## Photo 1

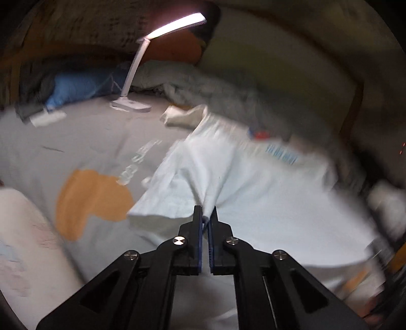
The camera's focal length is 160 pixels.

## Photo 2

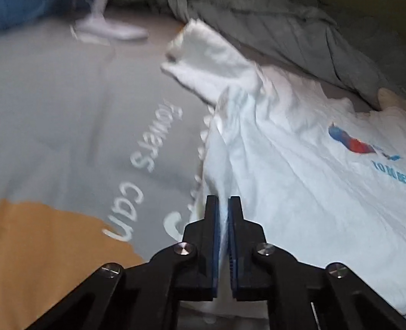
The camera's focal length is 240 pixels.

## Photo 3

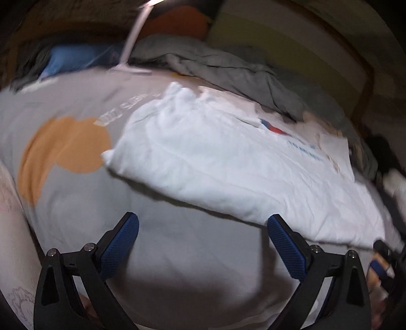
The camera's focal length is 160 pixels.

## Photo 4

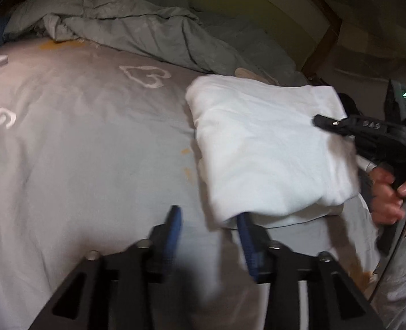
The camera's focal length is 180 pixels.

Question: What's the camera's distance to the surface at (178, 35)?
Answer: 40.6 centimetres.

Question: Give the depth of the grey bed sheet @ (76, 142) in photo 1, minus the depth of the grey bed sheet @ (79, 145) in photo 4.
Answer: 10.5 centimetres.

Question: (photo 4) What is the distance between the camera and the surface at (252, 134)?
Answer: 15.4 centimetres.

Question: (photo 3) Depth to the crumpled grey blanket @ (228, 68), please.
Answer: 61.4 centimetres.

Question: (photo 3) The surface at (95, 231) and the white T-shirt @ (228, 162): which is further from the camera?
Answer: The white T-shirt @ (228, 162).

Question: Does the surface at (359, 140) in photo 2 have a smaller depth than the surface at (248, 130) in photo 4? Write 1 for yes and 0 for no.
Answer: 0

